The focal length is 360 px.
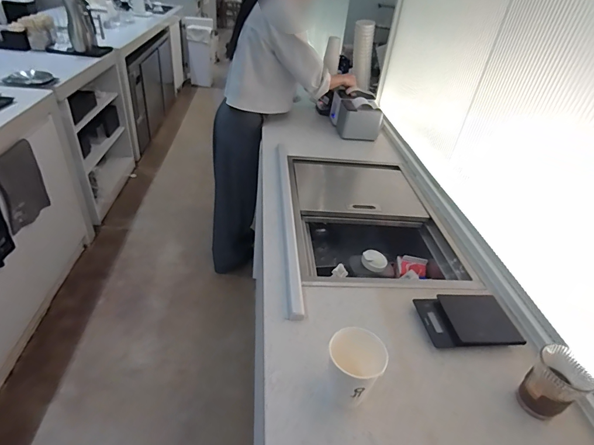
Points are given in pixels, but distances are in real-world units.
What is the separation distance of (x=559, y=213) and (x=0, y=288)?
173.0 cm

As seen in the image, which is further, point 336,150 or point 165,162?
point 165,162

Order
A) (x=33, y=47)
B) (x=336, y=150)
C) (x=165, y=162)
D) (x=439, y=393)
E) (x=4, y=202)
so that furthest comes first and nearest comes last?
1. (x=165, y=162)
2. (x=33, y=47)
3. (x=336, y=150)
4. (x=4, y=202)
5. (x=439, y=393)

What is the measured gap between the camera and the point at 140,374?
142.9 cm

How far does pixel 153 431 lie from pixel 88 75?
1.71 m

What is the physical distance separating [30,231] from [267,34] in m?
1.19

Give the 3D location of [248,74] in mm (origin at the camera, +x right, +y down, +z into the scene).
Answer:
(-184, -557, 1353)

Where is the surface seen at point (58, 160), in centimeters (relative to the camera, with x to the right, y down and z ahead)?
(-107.7, -28.1, 162.2)

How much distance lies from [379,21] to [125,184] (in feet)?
6.41

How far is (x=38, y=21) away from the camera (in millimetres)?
1968

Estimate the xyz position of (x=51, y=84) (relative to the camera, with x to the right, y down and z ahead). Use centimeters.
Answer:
(-109.1, -61.5, 160.0)

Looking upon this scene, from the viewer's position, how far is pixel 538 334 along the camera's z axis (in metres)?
0.71

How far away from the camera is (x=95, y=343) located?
59.30 inches

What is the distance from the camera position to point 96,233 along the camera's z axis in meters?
2.03

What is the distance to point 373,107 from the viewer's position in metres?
1.42

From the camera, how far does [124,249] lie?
1991mm

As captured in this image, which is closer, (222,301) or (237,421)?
(237,421)

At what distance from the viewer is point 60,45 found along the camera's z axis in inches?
79.97

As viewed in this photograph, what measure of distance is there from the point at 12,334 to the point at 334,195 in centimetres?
147.0

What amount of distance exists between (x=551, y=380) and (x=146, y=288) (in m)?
1.69

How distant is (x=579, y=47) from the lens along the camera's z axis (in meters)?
0.76

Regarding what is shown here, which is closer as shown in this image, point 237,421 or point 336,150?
point 237,421

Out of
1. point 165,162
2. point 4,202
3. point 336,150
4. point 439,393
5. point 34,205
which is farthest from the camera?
point 165,162
